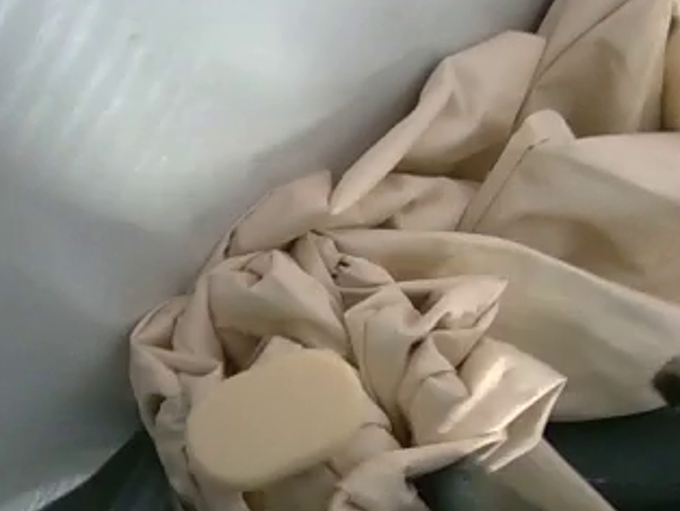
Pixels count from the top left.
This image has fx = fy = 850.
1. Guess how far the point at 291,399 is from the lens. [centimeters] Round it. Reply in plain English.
Close to 12 cm.
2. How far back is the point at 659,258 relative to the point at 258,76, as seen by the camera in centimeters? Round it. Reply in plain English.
It's 6 cm deeper.
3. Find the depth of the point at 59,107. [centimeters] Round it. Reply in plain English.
Somewhere near 9 cm.
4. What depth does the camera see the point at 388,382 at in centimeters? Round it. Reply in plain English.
12 cm from the camera.
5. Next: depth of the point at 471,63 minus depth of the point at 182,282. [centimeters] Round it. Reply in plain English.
3 cm farther.
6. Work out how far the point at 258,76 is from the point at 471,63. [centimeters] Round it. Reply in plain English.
About 6 cm, straight-line.
